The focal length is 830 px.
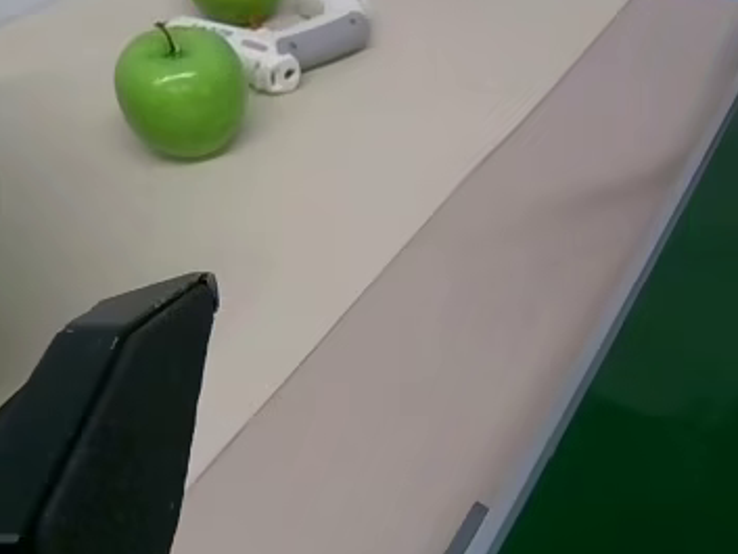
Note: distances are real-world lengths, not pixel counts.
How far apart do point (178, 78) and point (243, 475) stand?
0.229 meters

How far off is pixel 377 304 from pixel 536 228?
0.343 feet

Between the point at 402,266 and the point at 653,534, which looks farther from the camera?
the point at 402,266

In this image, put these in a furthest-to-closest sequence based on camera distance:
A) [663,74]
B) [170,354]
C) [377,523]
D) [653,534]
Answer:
[663,74] → [377,523] → [653,534] → [170,354]

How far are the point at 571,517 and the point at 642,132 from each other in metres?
0.335

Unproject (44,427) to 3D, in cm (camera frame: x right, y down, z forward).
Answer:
(-2.6, 1.2, 6.8)

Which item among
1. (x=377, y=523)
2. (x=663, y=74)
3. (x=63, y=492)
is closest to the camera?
(x=63, y=492)

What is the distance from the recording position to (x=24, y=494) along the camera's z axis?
62 millimetres

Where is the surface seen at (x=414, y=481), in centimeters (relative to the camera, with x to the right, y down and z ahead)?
(1.9, 8.5, 34.4)

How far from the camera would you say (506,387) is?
0.377 m

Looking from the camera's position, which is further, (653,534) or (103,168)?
(103,168)

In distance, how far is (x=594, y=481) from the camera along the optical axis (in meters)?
0.264

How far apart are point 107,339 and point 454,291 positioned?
0.351 metres

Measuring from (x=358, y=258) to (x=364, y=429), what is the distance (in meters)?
0.109

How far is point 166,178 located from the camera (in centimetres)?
48.7

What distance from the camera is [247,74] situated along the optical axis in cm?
54.2

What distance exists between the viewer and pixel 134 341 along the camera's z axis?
7.9cm

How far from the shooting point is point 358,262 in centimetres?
43.9

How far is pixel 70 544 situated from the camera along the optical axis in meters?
0.065

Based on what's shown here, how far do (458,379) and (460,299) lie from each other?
5.1 centimetres

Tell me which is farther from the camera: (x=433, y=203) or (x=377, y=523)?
(x=433, y=203)

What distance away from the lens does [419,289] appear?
0.425m

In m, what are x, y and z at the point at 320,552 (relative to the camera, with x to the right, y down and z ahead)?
(-0.018, 0.106, 0.323)
